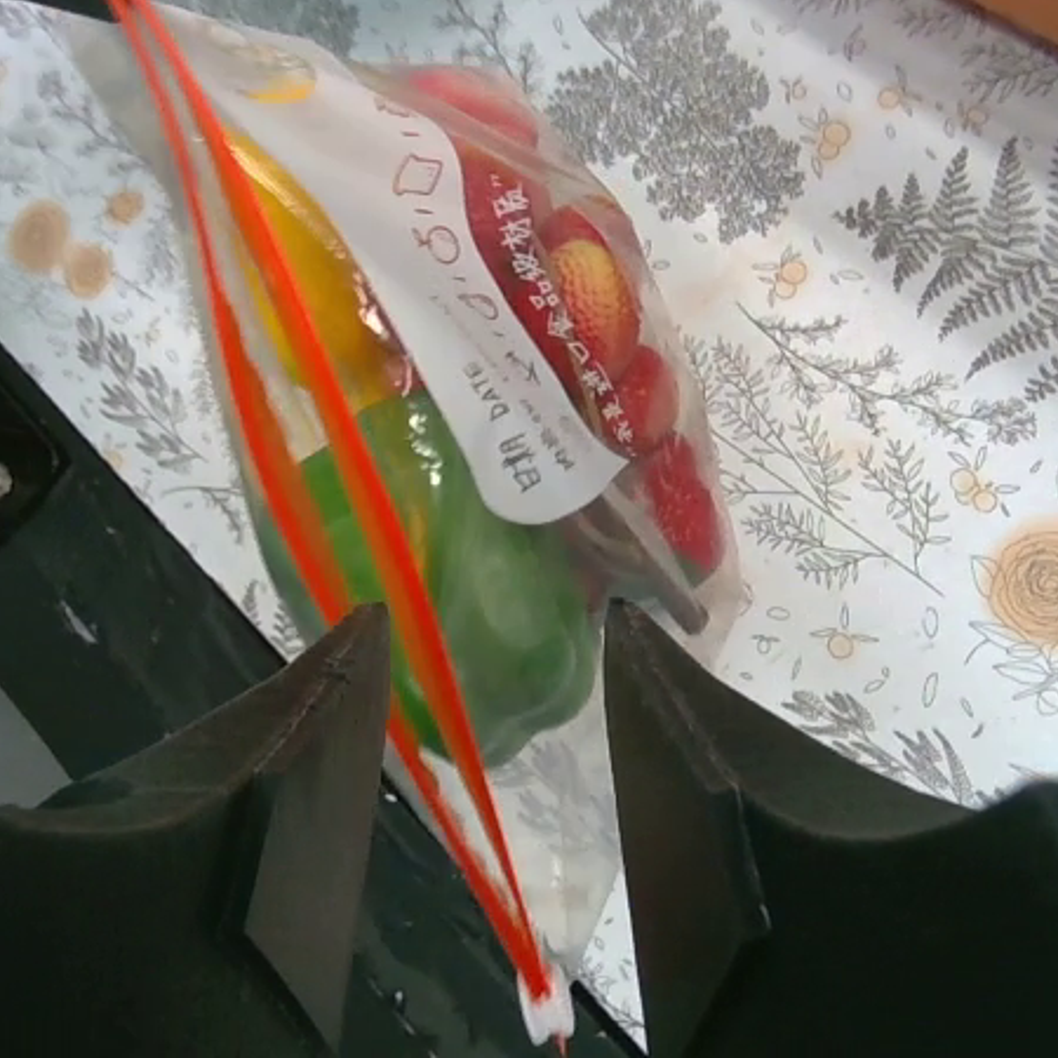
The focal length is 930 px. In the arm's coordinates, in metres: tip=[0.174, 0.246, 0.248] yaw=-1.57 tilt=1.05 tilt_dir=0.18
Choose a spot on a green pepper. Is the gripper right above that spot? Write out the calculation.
Green pepper: at (506, 593)
Going straight down, the gripper lands at: (576, 628)
Offset right in the image ≈ -0.012 m
Offset up in the image ≈ 0.007 m
Image right, in the arm's axes = (cos(yaw), sin(yaw)) = (cos(-1.57), sin(-1.57)) = (0.001, -1.000)
Image up, in the arm's axes = (-sin(yaw), cos(yaw)) = (1.000, 0.001)
Move = offset right × image right + offset up × image up = -0.012 × (0.001, -1.000) + 0.007 × (1.000, 0.001) = (0.007, 0.012) m
New position = tip + move = (0.174, 0.246) + (0.007, 0.012) = (0.181, 0.258) m
Length of the move = √(0.007² + 0.012²) = 0.014 m
Lined up (within 0.02 m)? 0.014 < 0.02, so yes
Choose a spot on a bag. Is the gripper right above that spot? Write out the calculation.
Bag: at (473, 280)
Going straight down, the gripper lands at: (576, 628)
Offset right in the image ≈ -0.014 m
Offset up in the image ≈ 0.071 m
Image right, in the arm's axes = (cos(yaw), sin(yaw)) = (cos(-1.57), sin(-1.57)) = (0.001, -1.000)
Image up, in the arm's axes = (-sin(yaw), cos(yaw)) = (1.000, 0.001)
Move = offset right × image right + offset up × image up = -0.014 × (0.001, -1.000) + 0.071 × (1.000, 0.001) = (0.071, 0.014) m
New position = tip + move = (0.174, 0.246) + (0.071, 0.014) = (0.245, 0.260) m
Length of the move = √(0.071² + 0.014²) = 0.072 m
Lined up (within 0.02 m)? 0.072 ≥ 0.02, so no
